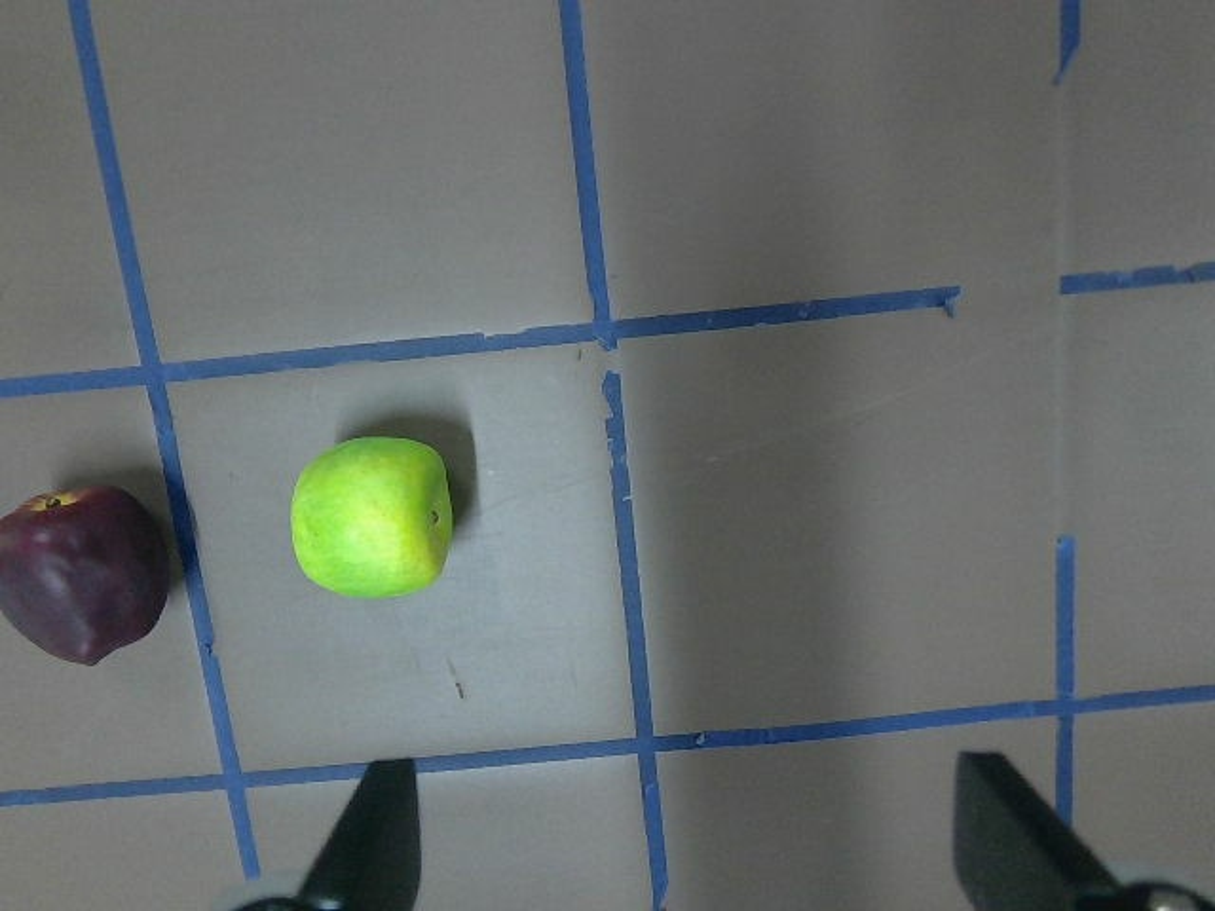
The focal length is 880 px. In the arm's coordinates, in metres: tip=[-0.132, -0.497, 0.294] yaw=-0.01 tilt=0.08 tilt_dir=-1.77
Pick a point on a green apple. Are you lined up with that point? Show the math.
Green apple: pixel (373, 498)
Where the gripper would land: (648, 453)
Error right in the picture ≈ -0.128 m
Error up in the picture ≈ -0.006 m
Picture right, in the arm's axes = (cos(yaw), sin(yaw)) = (cos(-0.01), sin(-0.01)) = (1.000, -0.010)
Picture up, in the arm's axes = (-sin(yaw), cos(yaw)) = (0.010, 1.000)
Move = error right · picture right + error up · picture up = -0.128 · (1.000, -0.010) + (-0.006) · (0.010, 1.000) = (-0.128, -0.005) m
Goal = tip + move = (-0.132, -0.497) + (-0.128, -0.005) = (-0.260, -0.502) m
Length of the move = √((-0.128)² + (-0.005)²) = 0.128 m
Lined up (within 0.02 m)? 0.128 ≥ 0.02, so no
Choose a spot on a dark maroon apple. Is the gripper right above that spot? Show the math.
Dark maroon apple: pixel (82, 551)
Where the gripper would land: (648, 453)
Error right in the picture ≈ -0.274 m
Error up in the picture ≈ -0.033 m
Picture right, in the arm's axes = (cos(yaw), sin(yaw)) = (cos(-0.01), sin(-0.01)) = (1.000, -0.010)
Picture up, in the arm's axes = (-sin(yaw), cos(yaw)) = (0.010, 1.000)
Move = error right · picture right + error up · picture up = -0.274 · (1.000, -0.010) + (-0.033) · (0.010, 1.000) = (-0.274, -0.030) m
Goal = tip + move = (-0.132, -0.497) + (-0.274, -0.030) = (-0.406, -0.527) m
Length of the move = √((-0.274)² + (-0.030)²) = 0.276 m
Lined up (within 0.02 m)? 0.276 ≥ 0.02, so no
